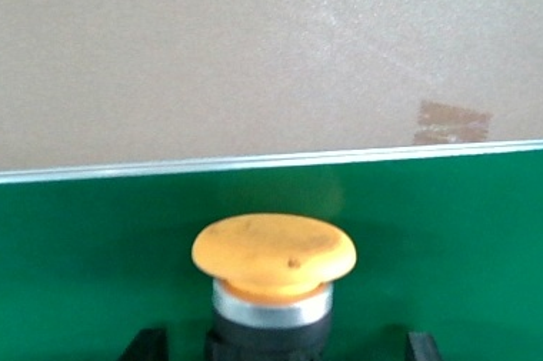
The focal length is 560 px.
(1) How long is the yellow-capped button at (273, 257), as best you can tell? Use m. Answer in JSON.
Solution: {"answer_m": 0.040}
(2) Depth of the yellow-capped button at (273, 257) from the viewer? Use m. Answer in JSON.
Solution: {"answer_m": 0.132}
